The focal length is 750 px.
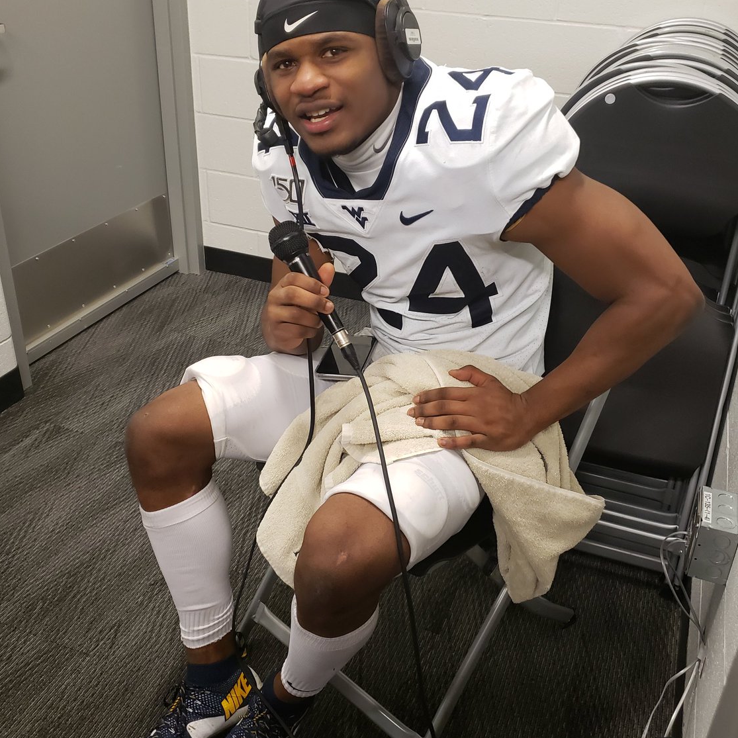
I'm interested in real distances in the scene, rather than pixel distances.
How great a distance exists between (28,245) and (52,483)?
0.79m

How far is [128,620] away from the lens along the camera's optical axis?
147cm

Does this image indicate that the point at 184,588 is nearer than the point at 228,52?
Yes

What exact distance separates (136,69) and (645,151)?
177cm

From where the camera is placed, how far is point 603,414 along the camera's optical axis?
1.43m

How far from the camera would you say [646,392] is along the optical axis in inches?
54.6

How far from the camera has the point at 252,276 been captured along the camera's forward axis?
111 inches

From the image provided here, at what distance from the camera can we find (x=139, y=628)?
1.46 m

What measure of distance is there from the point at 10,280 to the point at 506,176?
155 centimetres

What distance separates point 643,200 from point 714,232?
0.15 meters

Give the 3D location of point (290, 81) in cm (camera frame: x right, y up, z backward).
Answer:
(-11, 40, -103)

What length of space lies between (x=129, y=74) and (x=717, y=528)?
7.11 ft

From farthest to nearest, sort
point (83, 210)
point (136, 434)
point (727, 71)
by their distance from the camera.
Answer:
point (83, 210)
point (727, 71)
point (136, 434)

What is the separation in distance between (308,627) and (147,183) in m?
2.03

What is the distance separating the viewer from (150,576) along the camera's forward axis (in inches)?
61.8

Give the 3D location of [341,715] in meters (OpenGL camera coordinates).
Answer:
(-0.05, -0.61, -1.32)

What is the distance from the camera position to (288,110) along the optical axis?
1043mm

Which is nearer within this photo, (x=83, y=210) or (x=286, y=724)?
(x=286, y=724)

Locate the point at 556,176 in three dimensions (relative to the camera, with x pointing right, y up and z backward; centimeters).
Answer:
(24, 25, -97)

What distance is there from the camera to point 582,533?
3.47 feet

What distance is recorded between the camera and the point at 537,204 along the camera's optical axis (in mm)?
976

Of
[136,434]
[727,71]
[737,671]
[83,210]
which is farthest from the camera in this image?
[83,210]

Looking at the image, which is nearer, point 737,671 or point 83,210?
point 737,671
